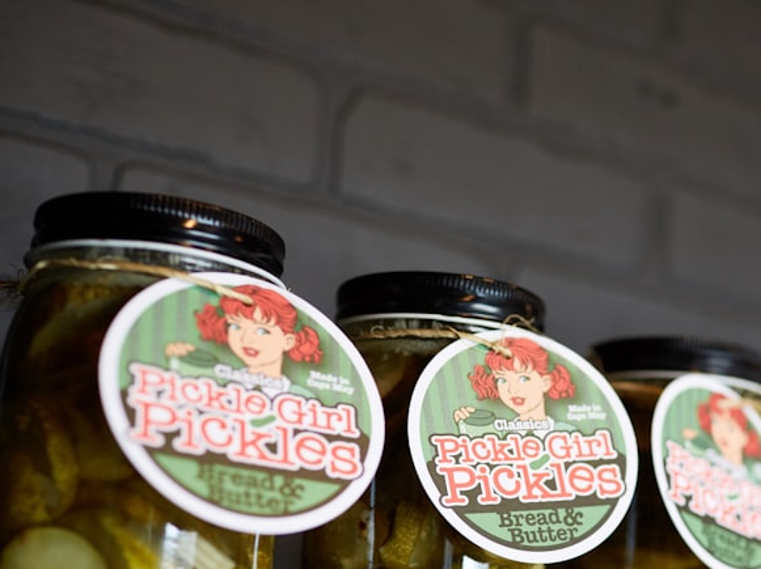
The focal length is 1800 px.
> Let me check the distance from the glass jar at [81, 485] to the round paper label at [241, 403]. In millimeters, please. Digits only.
46
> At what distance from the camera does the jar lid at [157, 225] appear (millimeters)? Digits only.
484
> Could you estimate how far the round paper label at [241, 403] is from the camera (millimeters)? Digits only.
474
